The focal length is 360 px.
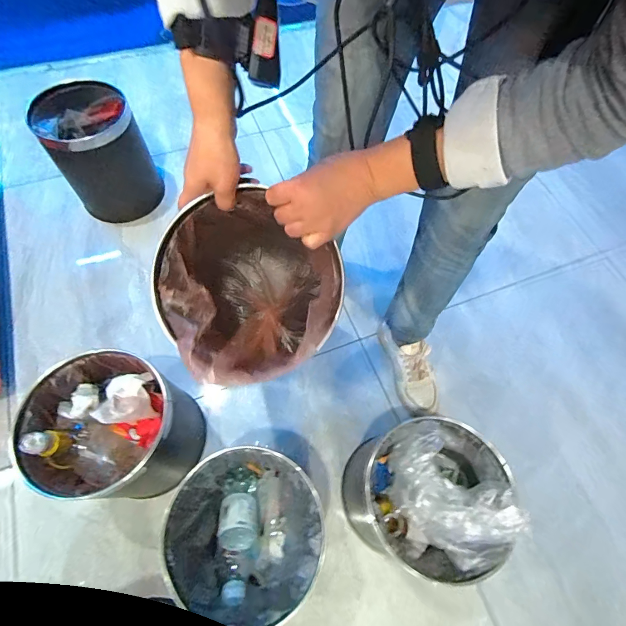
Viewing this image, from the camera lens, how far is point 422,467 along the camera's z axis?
49.9 centimetres

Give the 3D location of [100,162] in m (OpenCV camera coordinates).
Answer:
(-0.566, -0.402, 0.960)

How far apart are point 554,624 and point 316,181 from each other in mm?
901

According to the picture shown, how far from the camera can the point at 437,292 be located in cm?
66.3

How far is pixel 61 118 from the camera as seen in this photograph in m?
0.88

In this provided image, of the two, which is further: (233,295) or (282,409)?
(282,409)

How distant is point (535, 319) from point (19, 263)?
4.527ft

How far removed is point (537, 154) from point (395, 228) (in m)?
0.77

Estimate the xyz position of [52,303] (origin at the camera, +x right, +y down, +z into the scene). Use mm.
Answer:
(-666, -24, 920)

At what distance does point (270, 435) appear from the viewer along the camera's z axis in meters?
0.80

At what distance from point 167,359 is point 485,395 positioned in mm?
768

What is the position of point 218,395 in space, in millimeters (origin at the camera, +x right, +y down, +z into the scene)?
(-222, 195, 847)

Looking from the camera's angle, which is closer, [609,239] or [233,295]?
[233,295]

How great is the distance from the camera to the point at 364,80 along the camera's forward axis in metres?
0.48

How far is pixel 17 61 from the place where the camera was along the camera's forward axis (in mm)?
1336

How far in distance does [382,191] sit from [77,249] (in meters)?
0.96

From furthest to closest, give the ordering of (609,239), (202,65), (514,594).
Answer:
(609,239) → (514,594) → (202,65)

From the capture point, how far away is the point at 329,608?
674mm

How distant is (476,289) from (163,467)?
0.89 metres

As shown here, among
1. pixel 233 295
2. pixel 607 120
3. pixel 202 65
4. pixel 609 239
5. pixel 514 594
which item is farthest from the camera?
pixel 609 239

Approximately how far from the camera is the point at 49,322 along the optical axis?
0.89 metres

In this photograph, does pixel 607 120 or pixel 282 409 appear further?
pixel 282 409

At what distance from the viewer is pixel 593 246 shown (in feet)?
3.69
